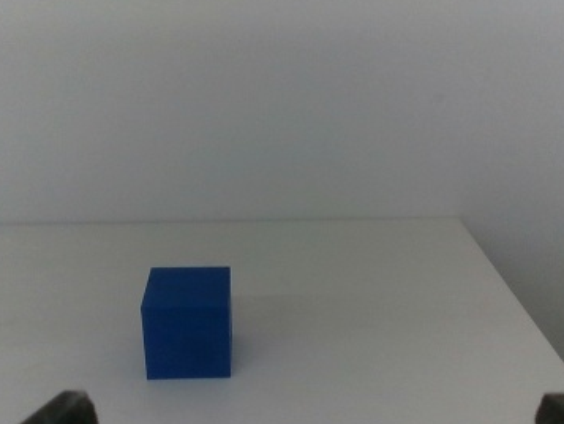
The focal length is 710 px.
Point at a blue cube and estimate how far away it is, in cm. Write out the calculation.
Position in the image: (188, 293)
Edges: (185, 268), (185, 377)
Size in pixels = 377 - 268 = 109 px
Physical size: about 6.8 cm
Depth = focal length * physical size / size in pixels = 710 * 6.8 / 109 = 44.3 cm
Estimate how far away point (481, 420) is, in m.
0.39
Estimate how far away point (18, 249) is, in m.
0.60
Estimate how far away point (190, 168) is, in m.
0.64
